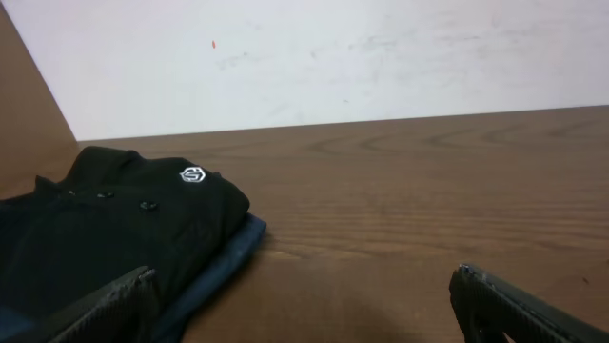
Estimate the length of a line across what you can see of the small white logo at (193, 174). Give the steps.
Actual size ≈ 2.2 cm
Edges: (180, 174), (205, 174)
Apparent size = 205 − 180 = 25 px
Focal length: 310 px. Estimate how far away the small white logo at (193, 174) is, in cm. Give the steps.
Distance = focal length × actual size / apparent size = 310 × 2.2 / 25 = 27.3 cm
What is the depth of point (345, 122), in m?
0.60
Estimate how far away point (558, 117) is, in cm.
53.4
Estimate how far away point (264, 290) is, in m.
0.29
